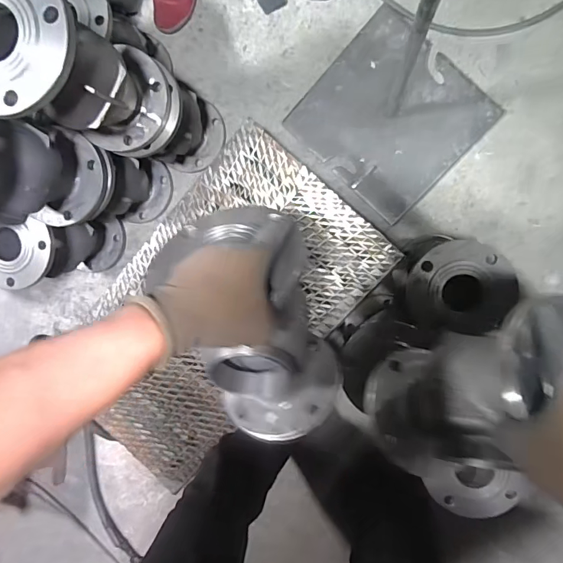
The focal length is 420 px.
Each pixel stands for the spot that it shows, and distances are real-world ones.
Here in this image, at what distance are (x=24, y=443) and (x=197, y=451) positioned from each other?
702 millimetres

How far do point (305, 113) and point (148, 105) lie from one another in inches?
14.99

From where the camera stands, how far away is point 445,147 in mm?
908

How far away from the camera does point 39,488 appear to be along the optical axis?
47.33 inches

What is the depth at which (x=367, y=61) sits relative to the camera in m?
0.903

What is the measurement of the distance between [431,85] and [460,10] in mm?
164

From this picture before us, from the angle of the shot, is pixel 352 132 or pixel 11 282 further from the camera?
pixel 352 132

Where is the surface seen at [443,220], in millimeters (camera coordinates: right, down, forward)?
(374, -142, 955)

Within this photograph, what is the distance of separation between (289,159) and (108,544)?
3.806 feet

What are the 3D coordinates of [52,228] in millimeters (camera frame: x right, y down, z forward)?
(-436, -103, 814)

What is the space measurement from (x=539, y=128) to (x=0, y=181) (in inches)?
39.99

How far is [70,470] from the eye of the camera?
1.188 m

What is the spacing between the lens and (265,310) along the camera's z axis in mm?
380

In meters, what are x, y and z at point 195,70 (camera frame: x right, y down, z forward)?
(-0.203, -0.505, 0.984)

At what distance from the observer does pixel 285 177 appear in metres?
0.790

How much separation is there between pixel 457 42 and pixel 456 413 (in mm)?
809

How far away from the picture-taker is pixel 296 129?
3.166 ft

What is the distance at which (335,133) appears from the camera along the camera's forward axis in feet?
3.116

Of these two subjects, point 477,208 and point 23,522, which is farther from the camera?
point 23,522

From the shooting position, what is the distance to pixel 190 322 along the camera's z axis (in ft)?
1.073

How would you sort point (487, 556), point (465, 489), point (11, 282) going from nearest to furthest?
point (465, 489) → point (11, 282) → point (487, 556)

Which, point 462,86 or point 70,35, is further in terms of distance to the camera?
point 462,86

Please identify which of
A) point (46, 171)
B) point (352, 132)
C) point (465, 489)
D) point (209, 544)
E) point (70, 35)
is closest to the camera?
point (70, 35)
